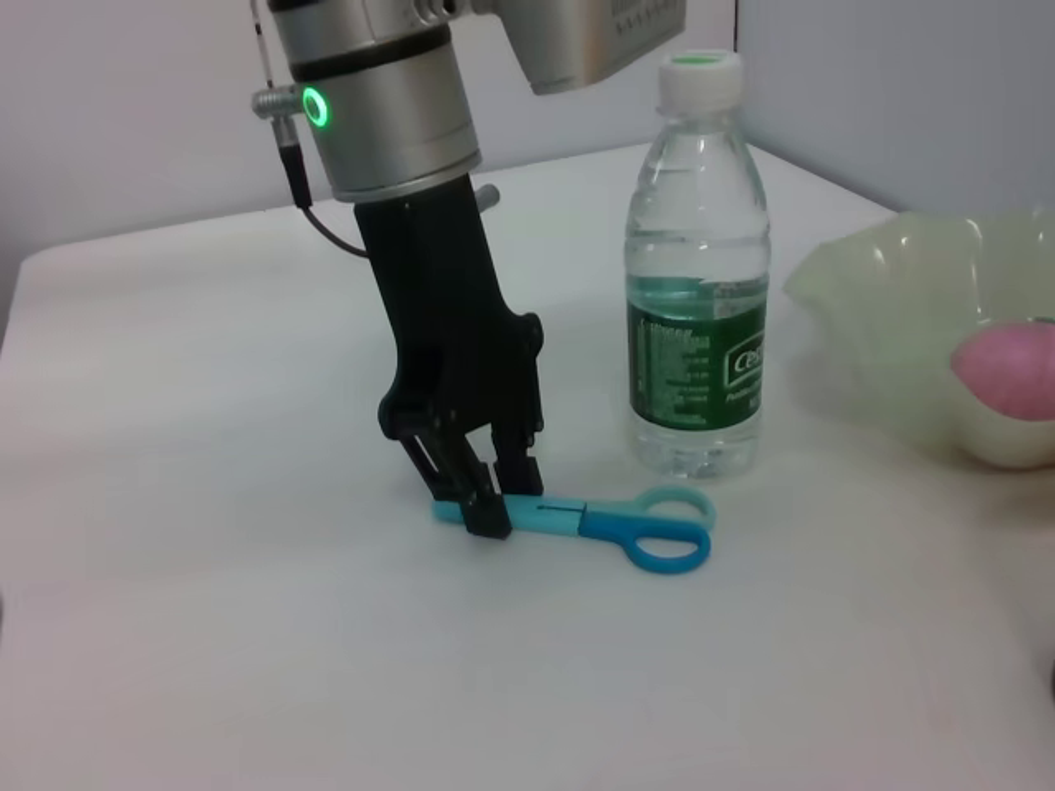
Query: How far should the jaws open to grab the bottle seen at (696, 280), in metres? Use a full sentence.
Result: Measured across, the bottle seen at (696, 280) comes to 0.059 m.
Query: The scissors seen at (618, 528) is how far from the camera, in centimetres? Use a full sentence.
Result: The scissors seen at (618, 528) lies at roughly 41.8 cm from the camera.
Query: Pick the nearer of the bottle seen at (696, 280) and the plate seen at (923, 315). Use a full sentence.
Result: Between the bottle seen at (696, 280) and the plate seen at (923, 315), the lens is nearest to the bottle.
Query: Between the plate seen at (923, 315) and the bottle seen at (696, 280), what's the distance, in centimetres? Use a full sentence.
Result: The actual distance between the plate seen at (923, 315) and the bottle seen at (696, 280) is close to 20.2 cm.
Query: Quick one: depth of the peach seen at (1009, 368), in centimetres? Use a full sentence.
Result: The camera sees the peach seen at (1009, 368) at a depth of 41.5 cm.
